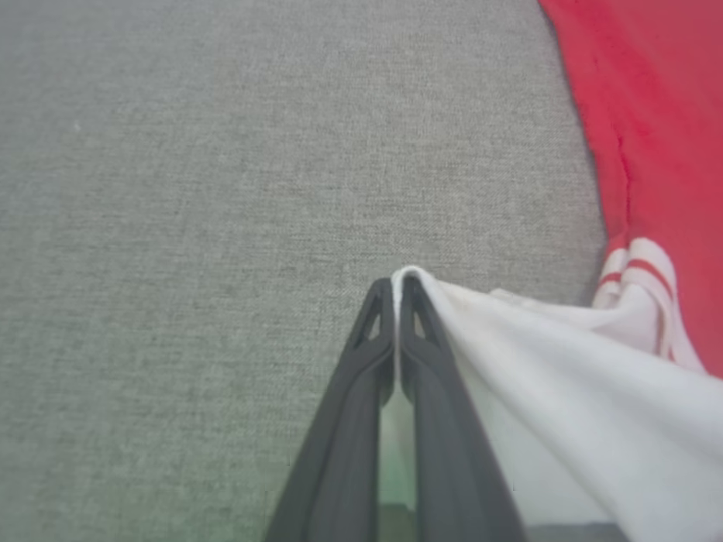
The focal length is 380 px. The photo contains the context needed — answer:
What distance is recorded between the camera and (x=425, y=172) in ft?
0.462

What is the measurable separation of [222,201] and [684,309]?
6.22 inches

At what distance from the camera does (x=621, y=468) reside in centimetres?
8.7

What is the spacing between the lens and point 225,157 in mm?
152

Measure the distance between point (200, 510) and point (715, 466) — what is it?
0.133m

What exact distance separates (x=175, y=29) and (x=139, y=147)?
0.089 m

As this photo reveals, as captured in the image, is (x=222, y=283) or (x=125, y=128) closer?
(x=222, y=283)

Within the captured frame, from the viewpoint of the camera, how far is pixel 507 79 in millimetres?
165

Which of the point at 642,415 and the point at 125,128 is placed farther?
the point at 125,128

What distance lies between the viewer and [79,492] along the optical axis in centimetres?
10.6

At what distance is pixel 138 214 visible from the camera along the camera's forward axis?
0.143 m

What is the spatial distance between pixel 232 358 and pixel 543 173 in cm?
12.6

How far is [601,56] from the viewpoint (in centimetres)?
16.7

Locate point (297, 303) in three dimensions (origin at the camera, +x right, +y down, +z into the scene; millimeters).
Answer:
(-20, 10, 122)

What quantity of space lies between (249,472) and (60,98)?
0.608 feet

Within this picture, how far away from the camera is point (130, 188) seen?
0.487ft

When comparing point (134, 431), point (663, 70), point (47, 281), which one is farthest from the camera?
point (663, 70)

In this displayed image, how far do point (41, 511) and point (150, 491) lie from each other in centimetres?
2.9

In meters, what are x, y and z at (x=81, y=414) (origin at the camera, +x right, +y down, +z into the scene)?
(-0.078, 0.040, 0.114)

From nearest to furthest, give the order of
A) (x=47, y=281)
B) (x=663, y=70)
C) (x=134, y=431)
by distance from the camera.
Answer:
(x=134, y=431), (x=47, y=281), (x=663, y=70)

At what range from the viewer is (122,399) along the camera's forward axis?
114 mm

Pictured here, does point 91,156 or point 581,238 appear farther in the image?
point 91,156

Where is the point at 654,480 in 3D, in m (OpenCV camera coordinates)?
(0.073, 0.053, 0.085)
